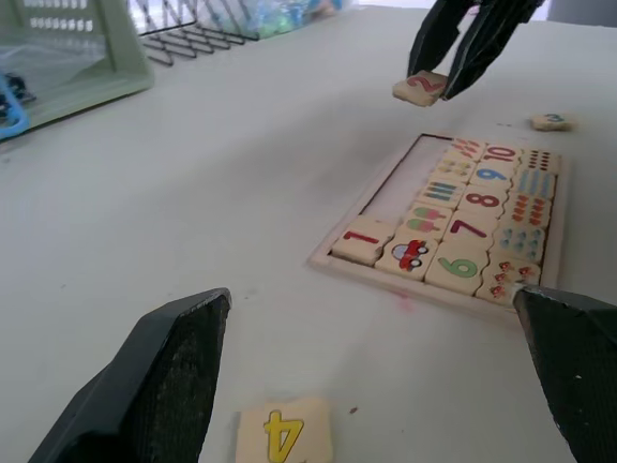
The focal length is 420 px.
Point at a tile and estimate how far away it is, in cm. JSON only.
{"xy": [282, 436], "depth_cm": 15.6}
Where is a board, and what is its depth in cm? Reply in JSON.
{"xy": [410, 184], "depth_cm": 29.8}
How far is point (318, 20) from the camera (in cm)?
72.2
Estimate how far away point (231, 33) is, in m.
0.68
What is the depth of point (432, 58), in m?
0.28
